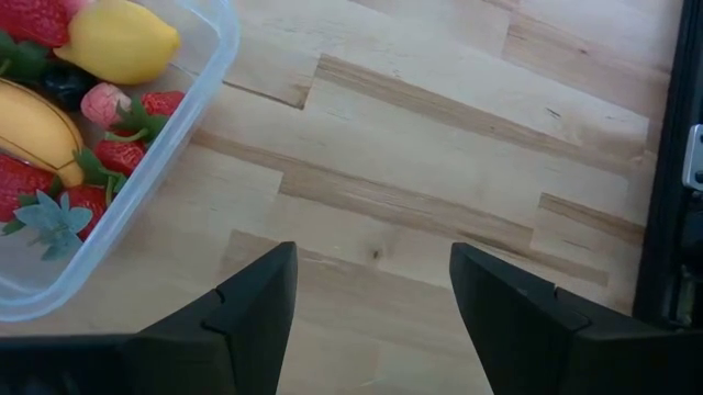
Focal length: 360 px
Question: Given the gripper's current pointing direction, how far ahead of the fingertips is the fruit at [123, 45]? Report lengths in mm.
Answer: roughly 108 mm

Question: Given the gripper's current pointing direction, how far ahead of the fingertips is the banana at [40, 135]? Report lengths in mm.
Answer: roughly 85 mm

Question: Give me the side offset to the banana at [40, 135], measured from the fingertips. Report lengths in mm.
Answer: left: 170 mm

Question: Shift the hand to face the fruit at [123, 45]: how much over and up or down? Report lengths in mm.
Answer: left: 131 mm / up: 65 mm

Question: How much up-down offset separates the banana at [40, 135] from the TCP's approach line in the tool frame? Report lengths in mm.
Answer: up: 22 mm

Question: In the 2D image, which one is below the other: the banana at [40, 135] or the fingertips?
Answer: the fingertips

